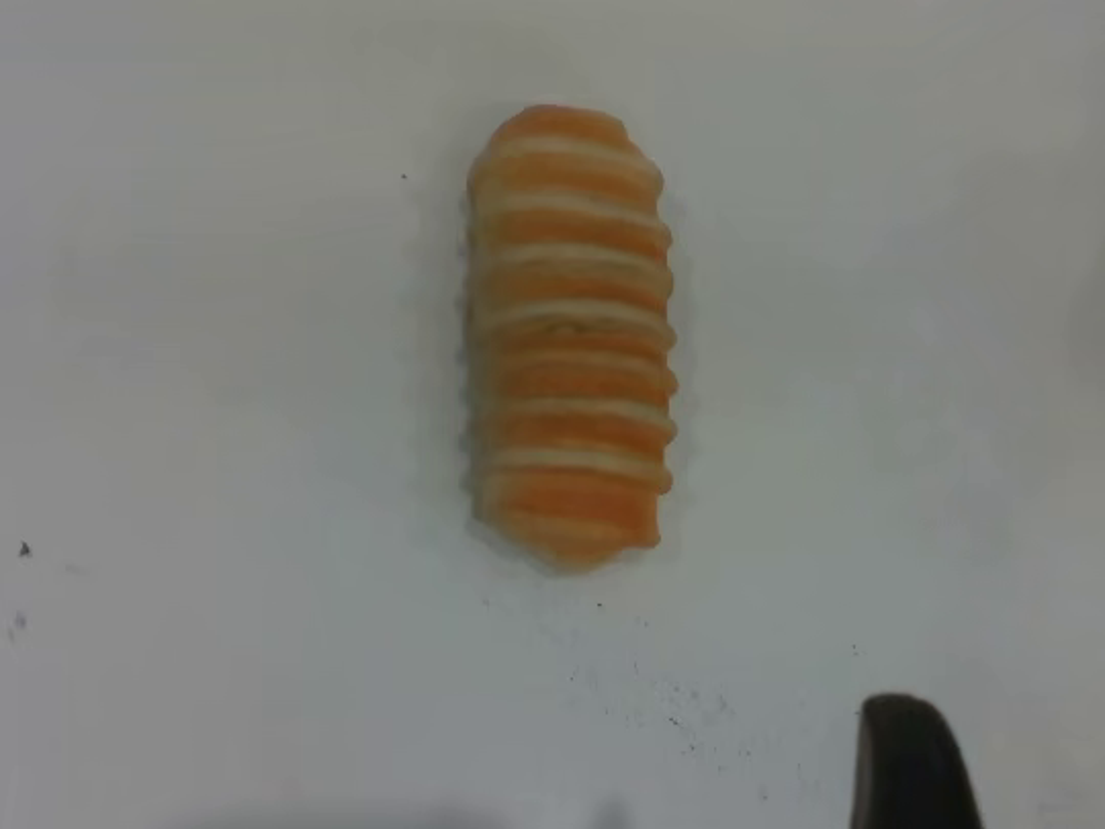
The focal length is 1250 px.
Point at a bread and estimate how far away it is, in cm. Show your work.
Position in the image: (569, 281)
Opposite edges: (565, 108), (579, 568)
Span in pixels = sqrt((579 - 565)**2 + (568 - 108)**2) = 460 px
Actual span ~ 14.7 cm
Distance = focal length * actual span / span in pixels = 1250 * 14.7 / 460 = 39.9 cm
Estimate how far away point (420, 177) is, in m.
0.416
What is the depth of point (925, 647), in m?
0.407
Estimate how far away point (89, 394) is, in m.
0.375
